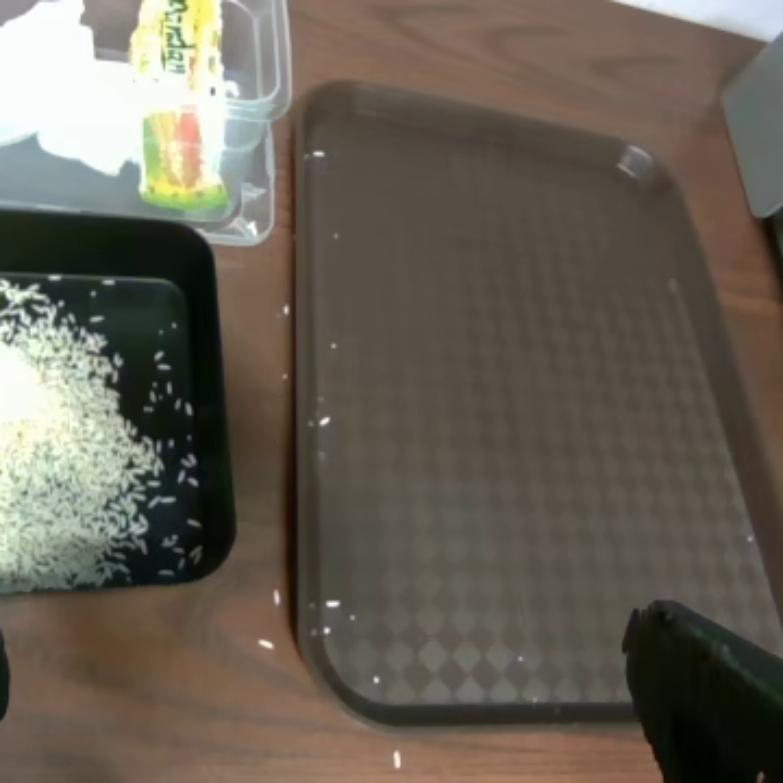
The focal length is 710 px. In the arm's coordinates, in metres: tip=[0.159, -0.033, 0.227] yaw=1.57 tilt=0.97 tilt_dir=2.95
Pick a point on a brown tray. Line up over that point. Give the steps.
Brown tray: pixel (536, 492)
Where the gripper would land: (155, 723)
Error right in the image ≈ 0.196 m
Error up in the image ≈ 0.123 m
Image right, in the arm's axes = (cos(yaw), sin(yaw)) = (cos(1.57), sin(1.57)) = (0.001, 1.000)
Image up, in the arm's axes = (-sin(yaw), cos(yaw)) = (-1.000, 0.001)
Move = error right · image right + error up · image up = 0.196 · (0.001, 1.000) + 0.123 · (-1.000, 0.001) = (-0.123, 0.196) m
Goal = tip + move = (0.159, -0.033) + (-0.123, 0.196) = (0.036, 0.163) m
Length of the move = √((-0.123)² + 0.196²) = 0.231 m
Lined up already (within 0.02 m)? 0.231 ≥ 0.02, so no
